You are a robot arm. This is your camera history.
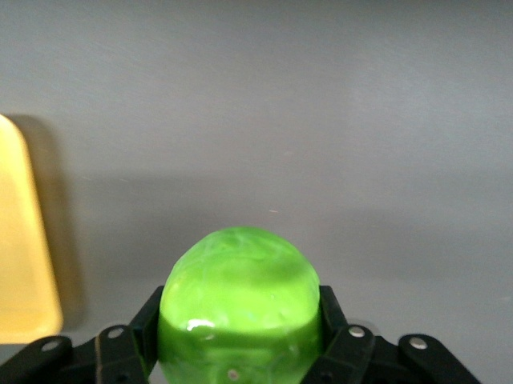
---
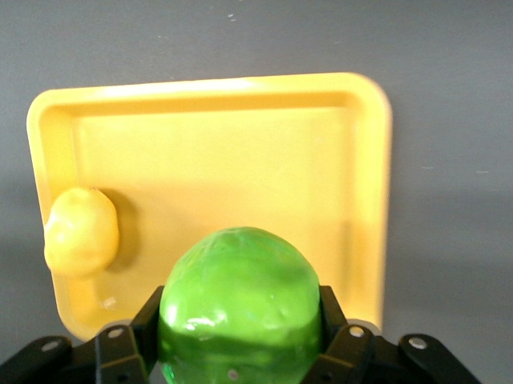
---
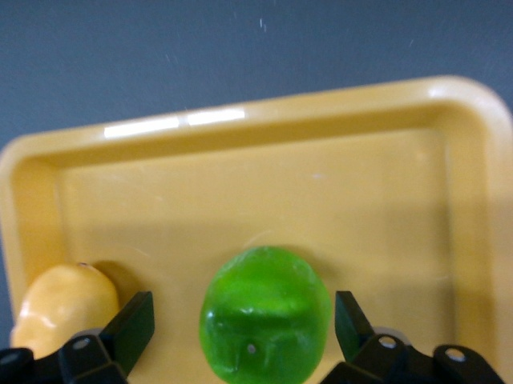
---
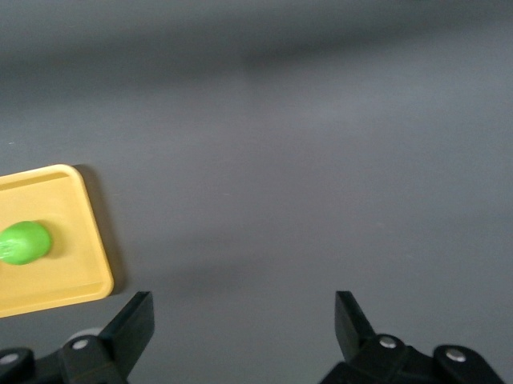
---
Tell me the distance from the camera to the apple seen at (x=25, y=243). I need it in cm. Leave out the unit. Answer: 54.5
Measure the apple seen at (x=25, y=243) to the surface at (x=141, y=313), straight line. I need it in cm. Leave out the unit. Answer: 54.6
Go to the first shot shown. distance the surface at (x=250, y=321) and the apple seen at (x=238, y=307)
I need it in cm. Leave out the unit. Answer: 0.7
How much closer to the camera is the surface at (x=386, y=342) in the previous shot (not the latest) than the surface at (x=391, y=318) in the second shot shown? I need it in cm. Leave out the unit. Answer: 19.3
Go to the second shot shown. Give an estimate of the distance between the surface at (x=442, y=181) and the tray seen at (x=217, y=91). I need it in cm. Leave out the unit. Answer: 20.4
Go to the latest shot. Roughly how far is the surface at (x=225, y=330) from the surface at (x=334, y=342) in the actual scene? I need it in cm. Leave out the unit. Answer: 22.3
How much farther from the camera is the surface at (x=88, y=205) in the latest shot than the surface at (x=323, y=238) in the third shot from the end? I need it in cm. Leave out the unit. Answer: 27.9
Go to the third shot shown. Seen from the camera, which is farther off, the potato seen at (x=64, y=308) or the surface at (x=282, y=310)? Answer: potato seen at (x=64, y=308)
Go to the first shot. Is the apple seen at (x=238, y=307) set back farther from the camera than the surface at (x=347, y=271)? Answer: Nope
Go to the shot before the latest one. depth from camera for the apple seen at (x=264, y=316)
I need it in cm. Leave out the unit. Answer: 15.1
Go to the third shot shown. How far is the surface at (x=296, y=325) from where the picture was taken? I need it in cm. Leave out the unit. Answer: 15.1
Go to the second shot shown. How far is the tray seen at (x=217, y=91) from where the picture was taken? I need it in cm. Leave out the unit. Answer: 25.2
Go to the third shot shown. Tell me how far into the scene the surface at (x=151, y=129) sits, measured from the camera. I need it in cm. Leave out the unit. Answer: 19.2
